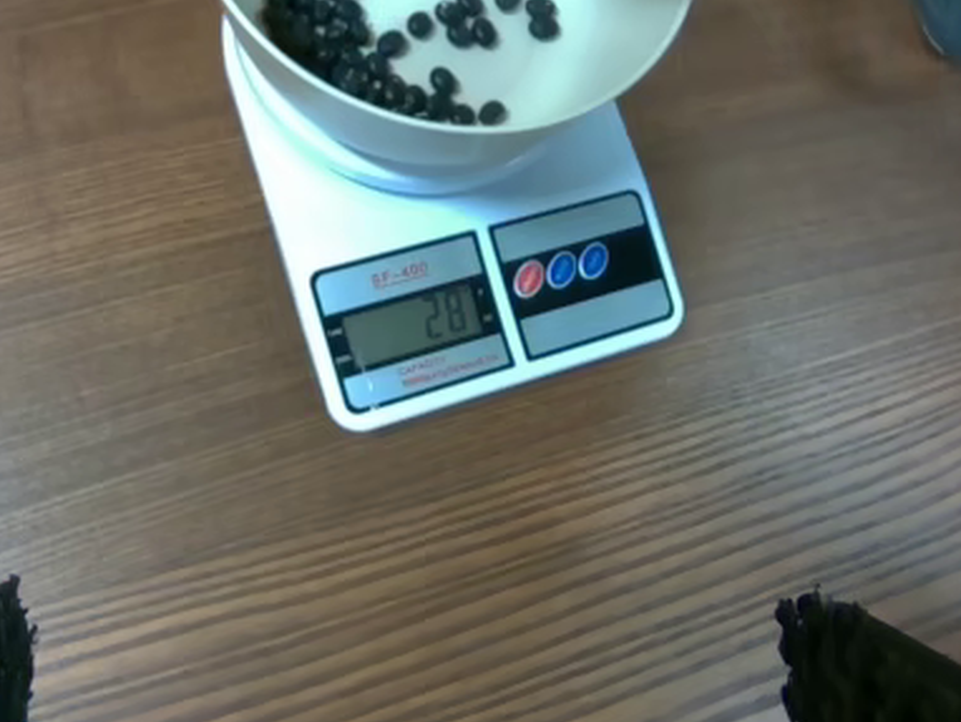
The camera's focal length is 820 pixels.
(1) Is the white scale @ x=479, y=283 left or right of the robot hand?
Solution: right
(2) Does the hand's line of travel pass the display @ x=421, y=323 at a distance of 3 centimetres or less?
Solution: no
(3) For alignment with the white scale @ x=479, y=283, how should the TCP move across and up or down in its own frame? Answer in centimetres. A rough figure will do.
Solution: right 2, then down 5
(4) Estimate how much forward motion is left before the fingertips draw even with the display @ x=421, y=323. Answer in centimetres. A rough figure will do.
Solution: 21
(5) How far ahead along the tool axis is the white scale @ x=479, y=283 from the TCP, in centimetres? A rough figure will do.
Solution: 23
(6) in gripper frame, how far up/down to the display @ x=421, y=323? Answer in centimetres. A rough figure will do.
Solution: down 6
